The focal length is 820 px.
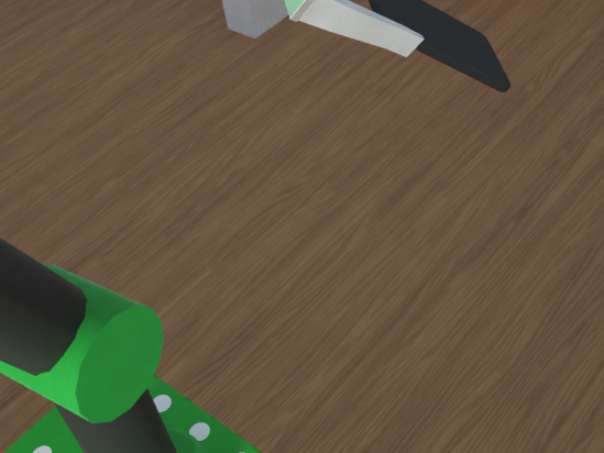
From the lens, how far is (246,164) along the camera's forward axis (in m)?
2.19

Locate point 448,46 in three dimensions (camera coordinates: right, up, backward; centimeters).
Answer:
(11.2, 13.8, -62.5)

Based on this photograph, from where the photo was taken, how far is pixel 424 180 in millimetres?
2058

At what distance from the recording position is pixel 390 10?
0.60m

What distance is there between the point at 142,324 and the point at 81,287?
34 mm

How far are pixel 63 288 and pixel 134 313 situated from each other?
0.04 metres

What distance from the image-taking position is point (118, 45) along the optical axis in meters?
2.72

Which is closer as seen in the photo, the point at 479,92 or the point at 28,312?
the point at 28,312

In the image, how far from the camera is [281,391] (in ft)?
5.47

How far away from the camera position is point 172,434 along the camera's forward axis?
0.52 meters

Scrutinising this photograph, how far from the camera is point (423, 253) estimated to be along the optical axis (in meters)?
1.89

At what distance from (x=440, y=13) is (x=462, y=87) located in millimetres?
1704

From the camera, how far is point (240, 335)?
1783 millimetres

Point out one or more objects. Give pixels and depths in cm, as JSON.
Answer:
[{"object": "phone", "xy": [437, 32], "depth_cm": 62.9}]

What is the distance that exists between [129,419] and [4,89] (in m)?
2.41

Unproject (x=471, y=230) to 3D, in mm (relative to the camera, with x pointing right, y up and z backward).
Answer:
(398, -9, -1917)
